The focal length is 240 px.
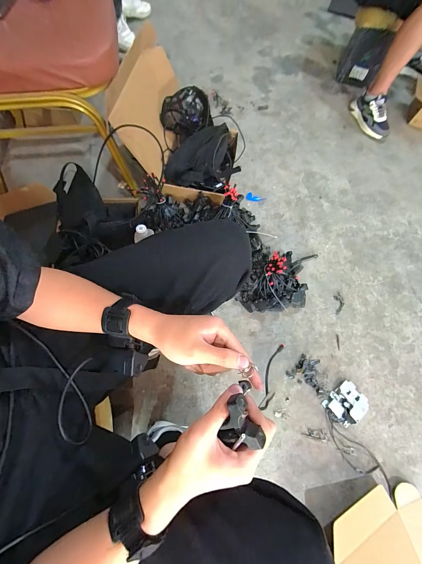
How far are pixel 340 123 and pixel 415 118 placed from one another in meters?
0.366

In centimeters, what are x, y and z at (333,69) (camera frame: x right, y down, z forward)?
(69.2, -119.9, 136.6)

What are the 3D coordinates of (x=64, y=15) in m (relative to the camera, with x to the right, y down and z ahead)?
(-0.394, -0.718, 0.653)

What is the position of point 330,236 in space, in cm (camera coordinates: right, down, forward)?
(48.8, -18.4, 98.9)

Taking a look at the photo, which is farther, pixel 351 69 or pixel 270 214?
pixel 351 69

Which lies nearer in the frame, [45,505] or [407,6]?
[45,505]

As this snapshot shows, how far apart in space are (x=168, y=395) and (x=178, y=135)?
1.015m

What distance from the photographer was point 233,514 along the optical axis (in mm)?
280

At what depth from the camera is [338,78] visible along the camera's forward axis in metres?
1.336

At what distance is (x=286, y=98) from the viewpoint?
1261 millimetres

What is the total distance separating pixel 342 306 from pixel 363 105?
1.047 metres

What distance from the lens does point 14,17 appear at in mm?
589

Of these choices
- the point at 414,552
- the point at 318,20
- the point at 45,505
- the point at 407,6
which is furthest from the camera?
the point at 318,20

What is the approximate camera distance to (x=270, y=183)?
42.46 inches

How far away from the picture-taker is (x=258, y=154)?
1.146 m

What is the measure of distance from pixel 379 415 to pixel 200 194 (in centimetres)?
96.4

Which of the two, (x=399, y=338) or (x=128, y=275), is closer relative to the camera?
(x=128, y=275)

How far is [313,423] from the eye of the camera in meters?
0.745

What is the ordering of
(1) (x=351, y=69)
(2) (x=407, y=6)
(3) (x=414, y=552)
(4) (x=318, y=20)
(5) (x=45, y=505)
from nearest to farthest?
(5) (x=45, y=505) → (3) (x=414, y=552) → (2) (x=407, y=6) → (1) (x=351, y=69) → (4) (x=318, y=20)

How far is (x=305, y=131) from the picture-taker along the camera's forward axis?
1196 millimetres

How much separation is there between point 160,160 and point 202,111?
12.09 inches

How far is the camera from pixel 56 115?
3.545 ft

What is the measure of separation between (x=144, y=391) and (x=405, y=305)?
38.15 inches
